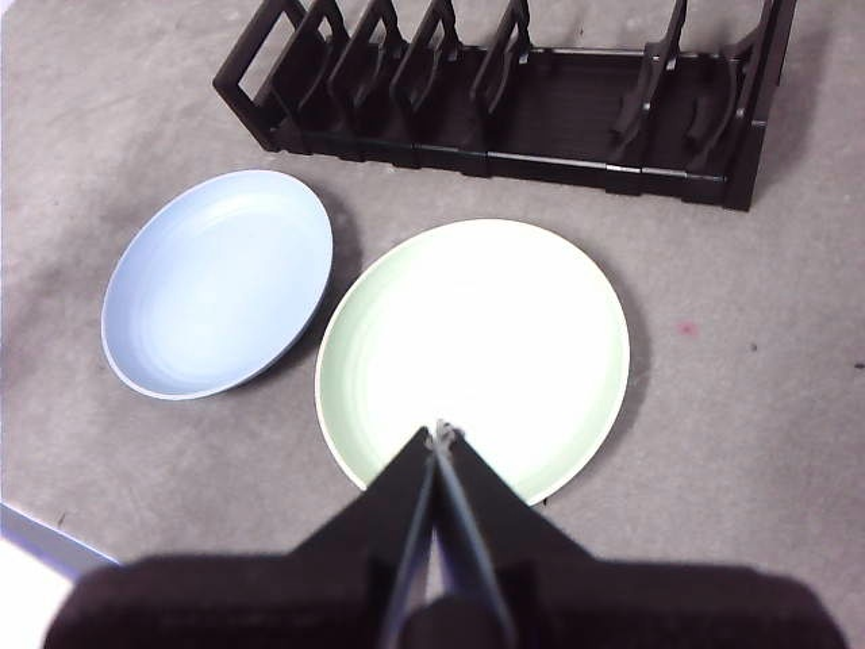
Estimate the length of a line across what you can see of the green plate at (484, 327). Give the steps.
Real span ≈ 19.9 cm
Edges: (322, 343), (627, 372)
Span in the image = sqrt((627 - 322)^2 + (372 - 343)^2) = 306 px
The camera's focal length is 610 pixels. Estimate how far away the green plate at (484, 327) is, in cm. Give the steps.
Distance = focal length * real span / span in the image = 610 * 19.9 / 306 = 39.7 cm
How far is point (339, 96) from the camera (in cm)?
45.9
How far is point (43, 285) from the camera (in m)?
0.557
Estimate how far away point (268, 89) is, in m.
0.513
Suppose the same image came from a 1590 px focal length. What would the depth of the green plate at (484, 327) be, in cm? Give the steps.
Distance = focal length * real span / span in the image = 1590 * 19.9 / 306 = 103.4 cm
